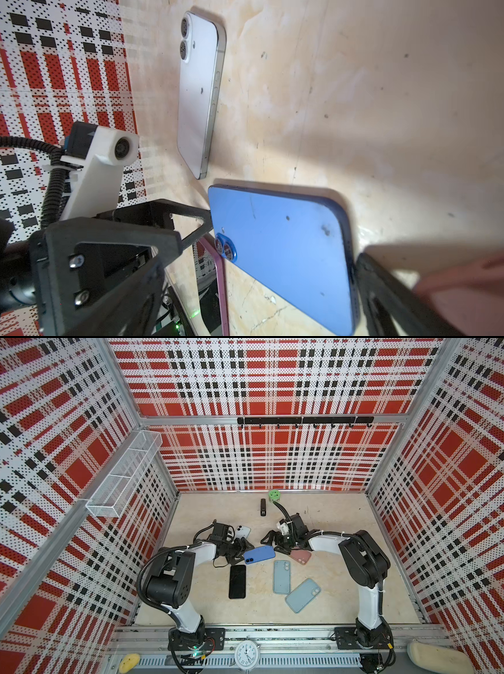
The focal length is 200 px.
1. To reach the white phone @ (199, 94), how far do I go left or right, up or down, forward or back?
left 2.1 in; up 2.2 in; forward 5.0 in
